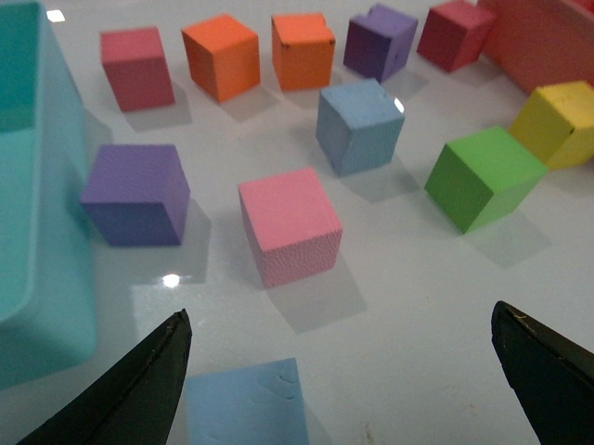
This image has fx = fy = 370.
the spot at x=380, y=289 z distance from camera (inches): 11.7
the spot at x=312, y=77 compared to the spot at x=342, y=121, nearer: spot at x=342, y=121
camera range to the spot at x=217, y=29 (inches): 15.4
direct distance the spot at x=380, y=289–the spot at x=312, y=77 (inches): 10.2
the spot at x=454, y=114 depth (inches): 16.8
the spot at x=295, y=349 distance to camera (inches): 10.6
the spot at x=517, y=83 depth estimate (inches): 18.2
